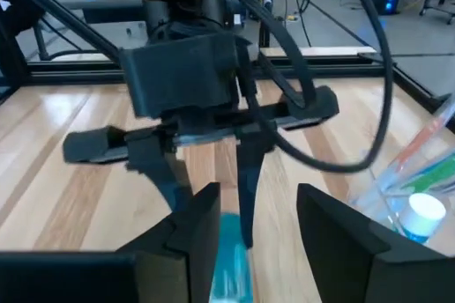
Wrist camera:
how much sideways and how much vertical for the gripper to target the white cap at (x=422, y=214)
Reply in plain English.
Before approaching the white cap at (x=422, y=214), the arm must first move 0.116 metres to the right and 0.054 metres down.
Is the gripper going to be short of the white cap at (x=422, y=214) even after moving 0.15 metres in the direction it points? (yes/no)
No.
